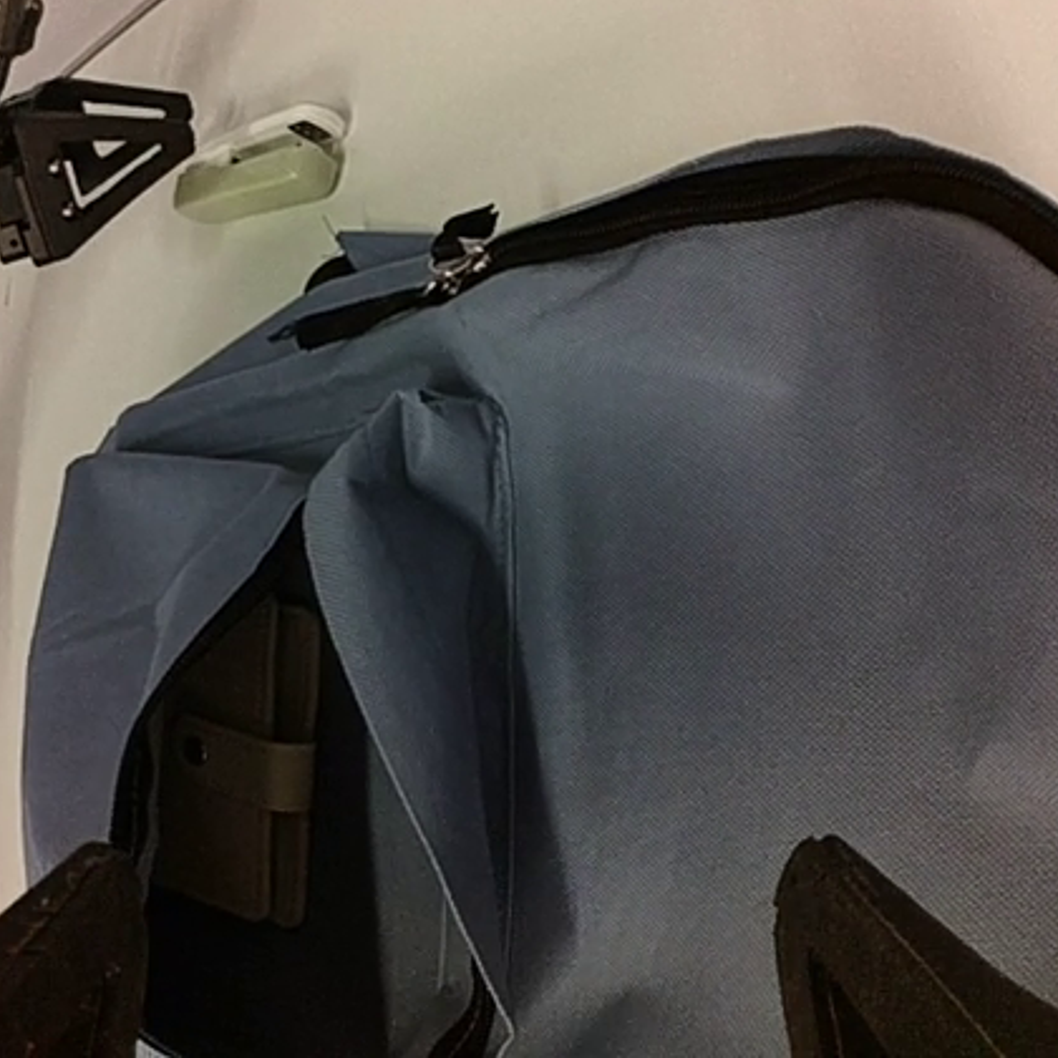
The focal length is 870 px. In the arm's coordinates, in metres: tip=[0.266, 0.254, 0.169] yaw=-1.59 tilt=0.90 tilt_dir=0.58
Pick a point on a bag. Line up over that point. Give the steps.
Bag: at (779, 535)
Going straight down, the gripper lands at: (750, 776)
Offset right in the image ≈ 0.010 m
Offset up in the image ≈ 0.053 m
Image right, in the arm's axes = (cos(yaw), sin(yaw)) = (cos(-1.59), sin(-1.59)) = (-0.019, -1.000)
Image up, in the arm's axes = (-sin(yaw), cos(yaw)) = (1.000, -0.019)
Move = offset right × image right + offset up × image up = 0.010 × (-0.019, -1.000) + 0.053 × (1.000, -0.019) = (0.053, -0.011) m
Goal = tip + move = (0.266, 0.254) + (0.053, -0.011) = (0.319, 0.243) m
Distance to move = √(0.053² + (-0.011)²) = 0.054 m
Lined up before the move (within 0.02 m)? 0.054 ≥ 0.02, so no
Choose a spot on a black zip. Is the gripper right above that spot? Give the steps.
Black zip: at (943, 182)
Going straight down, the gripper lands at: (750, 776)
Offset right in the image ≈ 0.059 m
Offset up in the image ≈ 0.114 m
Image right, in the arm's axes = (cos(yaw), sin(yaw)) = (cos(-1.59), sin(-1.59)) = (-0.019, -1.000)
Image up, in the arm's axes = (-sin(yaw), cos(yaw)) = (1.000, -0.019)
Move = offset right × image right + offset up × image up = 0.059 × (-0.019, -1.000) + 0.114 × (1.000, -0.019) = (0.113, -0.061) m
Goal = tip + move = (0.266, 0.254) + (0.113, -0.061) = (0.379, 0.193) m
Distance to move = √(0.113² + (-0.061)²) = 0.128 m
Lined up (within 0.02 m)? 0.128 ≥ 0.02, so no
